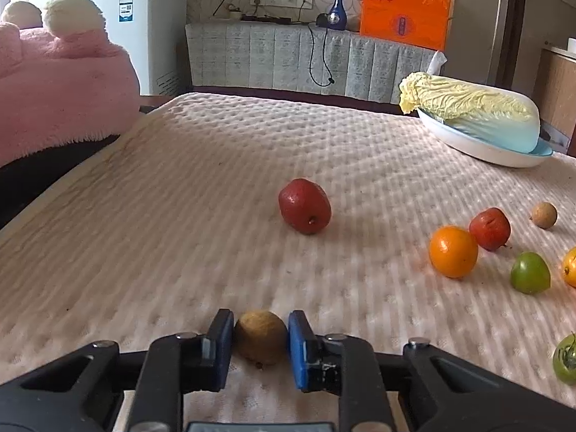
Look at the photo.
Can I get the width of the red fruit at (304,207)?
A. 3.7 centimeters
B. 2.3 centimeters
A. 3.7 centimeters
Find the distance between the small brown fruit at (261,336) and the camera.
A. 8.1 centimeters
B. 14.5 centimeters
B. 14.5 centimeters
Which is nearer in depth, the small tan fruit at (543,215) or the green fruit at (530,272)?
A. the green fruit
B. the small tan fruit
A. the green fruit
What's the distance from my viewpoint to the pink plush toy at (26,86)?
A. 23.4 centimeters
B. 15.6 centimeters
A. 23.4 centimeters
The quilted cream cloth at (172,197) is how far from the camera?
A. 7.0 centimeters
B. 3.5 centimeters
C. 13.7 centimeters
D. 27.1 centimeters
D. 27.1 centimeters
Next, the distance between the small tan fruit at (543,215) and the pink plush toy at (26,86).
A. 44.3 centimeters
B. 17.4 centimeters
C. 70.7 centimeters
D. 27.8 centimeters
A. 44.3 centimeters
